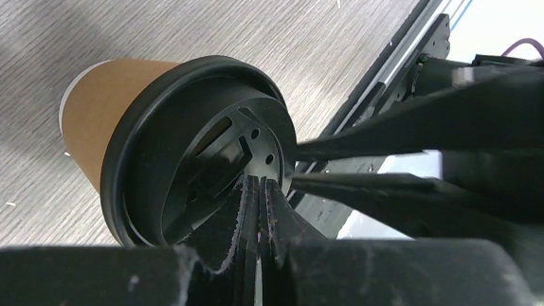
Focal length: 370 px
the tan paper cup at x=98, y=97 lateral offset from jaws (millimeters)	66 to the left
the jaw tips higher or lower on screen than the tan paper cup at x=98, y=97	lower
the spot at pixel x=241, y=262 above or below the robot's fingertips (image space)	below
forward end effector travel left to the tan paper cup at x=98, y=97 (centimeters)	3
